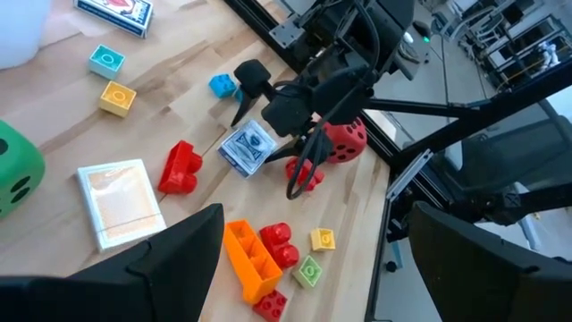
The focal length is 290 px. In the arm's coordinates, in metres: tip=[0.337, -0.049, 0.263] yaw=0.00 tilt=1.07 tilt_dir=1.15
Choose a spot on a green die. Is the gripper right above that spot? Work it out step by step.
Green die: at (22, 164)
Going straight down, the gripper lands at: (138, 301)
Error right in the image ≈ -0.126 m
Error up in the image ≈ 0.081 m
Image right, in the arm's axes = (cos(yaw), sin(yaw)) = (cos(0.00), sin(0.00)) = (1.000, 0.000)
Image up, in the arm's axes = (-sin(yaw), cos(yaw)) = (0.000, 1.000)
Move = error right × image right + error up × image up = -0.126 × (1.000, 0.000) + 0.081 × (0.000, 1.000) = (-0.126, 0.081) m
Goal = tip + move = (0.337, -0.049) + (-0.126, 0.081) = (0.211, 0.032) m
Distance to move = √((-0.126)² + 0.081²) = 0.150 m
Lined up (within 0.02 m)? 0.150 ≥ 0.02, so no
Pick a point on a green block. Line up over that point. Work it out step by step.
Green block: at (307, 272)
Going straight down, the gripper lands at: (138, 301)
Error right in the image ≈ 0.208 m
Error up in the image ≈ 0.054 m
Image right, in the arm's axes = (cos(yaw), sin(yaw)) = (cos(0.00), sin(0.00)) = (1.000, 0.000)
Image up, in the arm's axes = (-sin(yaw), cos(yaw)) = (0.000, 1.000)
Move = error right × image right + error up × image up = 0.208 × (1.000, 0.000) + 0.054 × (0.000, 1.000) = (0.208, 0.054) m
Goal = tip + move = (0.337, -0.049) + (0.208, 0.054) = (0.545, 0.005) m
Distance to move = √(0.208² + 0.054²) = 0.215 m
Lined up before moving (within 0.02 m)? 0.215 ≥ 0.02, so no
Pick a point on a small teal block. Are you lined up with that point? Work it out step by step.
Small teal block: at (105, 59)
Going straight down, the gripper lands at: (138, 301)
Error right in the image ≈ -0.120 m
Error up in the image ≈ 0.276 m
Image right, in the arm's axes = (cos(yaw), sin(yaw)) = (cos(0.00), sin(0.00)) = (1.000, 0.000)
Image up, in the arm's axes = (-sin(yaw), cos(yaw)) = (0.000, 1.000)
Move = error right × image right + error up × image up = -0.120 × (1.000, 0.000) + 0.276 × (0.000, 1.000) = (-0.120, 0.276) m
Goal = tip + move = (0.337, -0.049) + (-0.120, 0.276) = (0.217, 0.227) m
Distance to move = √((-0.120)² + 0.276²) = 0.301 m
Lined up (within 0.02 m)? 0.301 ≥ 0.02, so no
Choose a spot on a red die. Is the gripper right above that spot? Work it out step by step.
Red die: at (349, 137)
Going straight down, the gripper lands at: (138, 301)
Error right in the image ≈ 0.272 m
Error up in the image ≈ 0.293 m
Image right, in the arm's axes = (cos(yaw), sin(yaw)) = (cos(0.00), sin(0.00)) = (1.000, 0.000)
Image up, in the arm's axes = (-sin(yaw), cos(yaw)) = (0.000, 1.000)
Move = error right × image right + error up × image up = 0.272 × (1.000, 0.000) + 0.293 × (0.000, 1.000) = (0.272, 0.293) m
Goal = tip + move = (0.337, -0.049) + (0.272, 0.293) = (0.609, 0.244) m
Distance to move = √(0.272² + 0.293²) = 0.400 m
Lined up (within 0.02 m)? 0.400 ≥ 0.02, so no
